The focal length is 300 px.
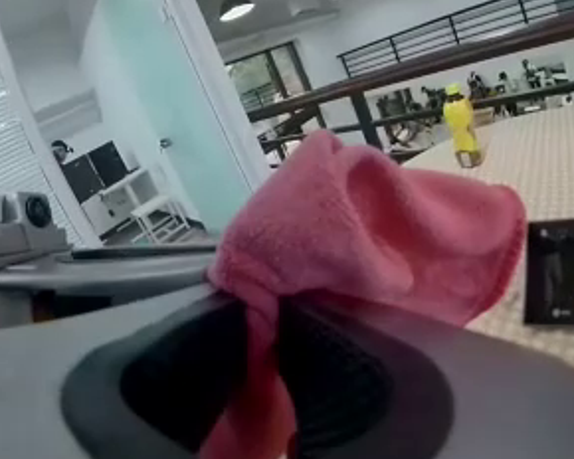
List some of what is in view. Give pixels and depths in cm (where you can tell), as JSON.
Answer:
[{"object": "pink cloth", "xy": [367, 224]}, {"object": "small yellow bottle", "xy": [460, 121], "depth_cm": 72.3}]

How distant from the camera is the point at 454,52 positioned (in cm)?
97.0

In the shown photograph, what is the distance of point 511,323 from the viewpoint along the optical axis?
42.4cm

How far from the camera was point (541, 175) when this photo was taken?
1.919 ft

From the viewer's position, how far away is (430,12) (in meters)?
5.691

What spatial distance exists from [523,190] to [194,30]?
6.428 ft

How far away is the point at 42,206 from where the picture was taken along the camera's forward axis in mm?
150

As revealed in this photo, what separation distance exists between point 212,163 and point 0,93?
1.502 m

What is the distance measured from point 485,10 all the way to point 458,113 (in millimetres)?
7545

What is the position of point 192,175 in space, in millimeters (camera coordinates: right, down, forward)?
(-842, -461, 2573)

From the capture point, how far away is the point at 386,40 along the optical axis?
669.5 centimetres

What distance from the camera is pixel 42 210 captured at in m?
0.150

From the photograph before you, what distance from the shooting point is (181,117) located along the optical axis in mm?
2157

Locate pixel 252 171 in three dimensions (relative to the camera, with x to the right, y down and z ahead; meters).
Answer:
(-0.247, -0.409, 2.098)
